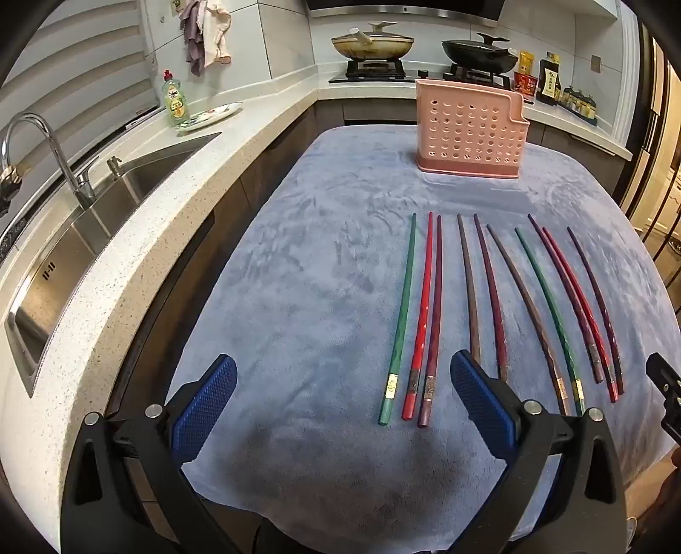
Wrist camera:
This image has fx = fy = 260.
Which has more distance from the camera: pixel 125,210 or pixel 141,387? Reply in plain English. From the camera's viewpoint, the farther of pixel 141,387 and pixel 125,210 is pixel 125,210.
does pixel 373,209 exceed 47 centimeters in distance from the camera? nope
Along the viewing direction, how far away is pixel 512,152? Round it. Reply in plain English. The camera's distance to pixel 512,152 comes out to 32 centimeters.
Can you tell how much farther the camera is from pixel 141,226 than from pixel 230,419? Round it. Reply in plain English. The additional distance from the camera to pixel 141,226, beyond pixel 230,419, is 7 centimeters.
